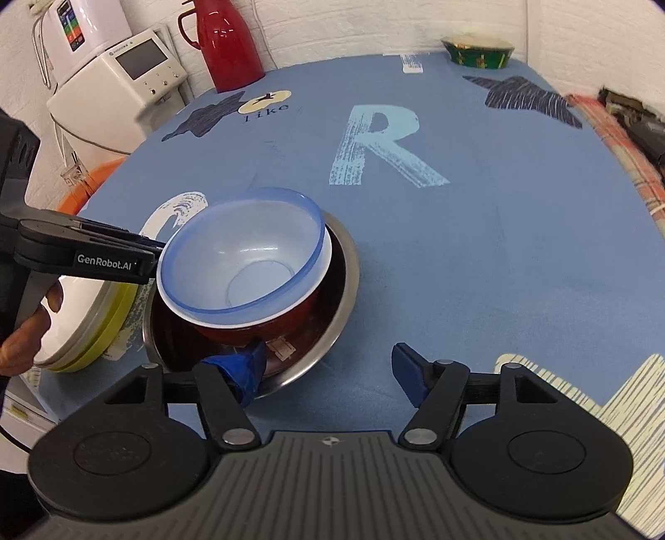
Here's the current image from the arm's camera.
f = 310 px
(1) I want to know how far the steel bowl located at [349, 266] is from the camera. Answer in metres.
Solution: around 0.153 metres
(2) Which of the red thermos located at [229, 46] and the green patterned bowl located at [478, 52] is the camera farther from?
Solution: the red thermos
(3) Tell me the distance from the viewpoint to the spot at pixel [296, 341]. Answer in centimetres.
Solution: around 14.4 centimetres
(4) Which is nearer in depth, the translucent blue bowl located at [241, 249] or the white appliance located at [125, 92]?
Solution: the translucent blue bowl
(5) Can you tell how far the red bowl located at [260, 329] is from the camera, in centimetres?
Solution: around 13.2 centimetres
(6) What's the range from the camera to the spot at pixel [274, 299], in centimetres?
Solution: around 12.8 centimetres
